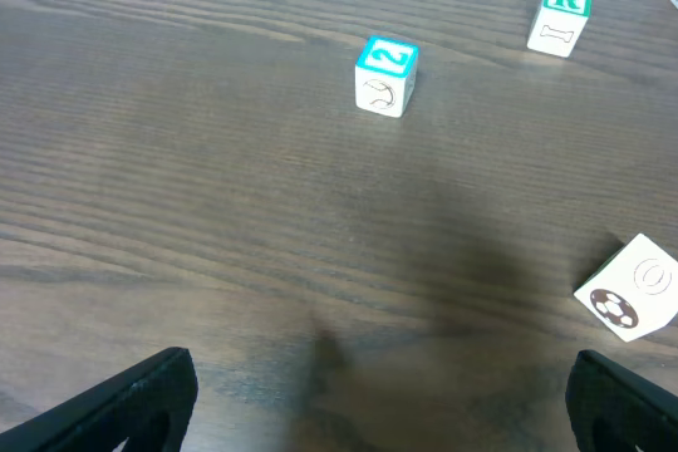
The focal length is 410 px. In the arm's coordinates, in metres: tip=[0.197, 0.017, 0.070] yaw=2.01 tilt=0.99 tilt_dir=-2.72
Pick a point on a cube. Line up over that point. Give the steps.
Cube: at (388, 60)
Where the gripper would land: (369, 411)
Offset right in the picture ≈ 0.006 m
Offset up in the picture ≈ 0.174 m
Picture right, in the arm's axes = (cos(yaw), sin(yaw)) = (cos(2.01), sin(2.01)) = (-0.425, 0.905)
Picture up, in the arm's axes = (-sin(yaw), cos(yaw)) = (-0.905, -0.425)
Move = offset right * picture right + offset up * picture up = 0.006 * (-0.425, 0.905) + 0.174 * (-0.905, -0.425) = (-0.160, -0.069) m
Goal = tip + move = (0.197, 0.017) + (-0.160, -0.069) = (0.037, -0.052) m
Distance to move = sqrt((-0.160)^2 + (-0.069)^2) = 0.174 m
Already lined up (within 0.02 m)? 0.174 >= 0.02, so no
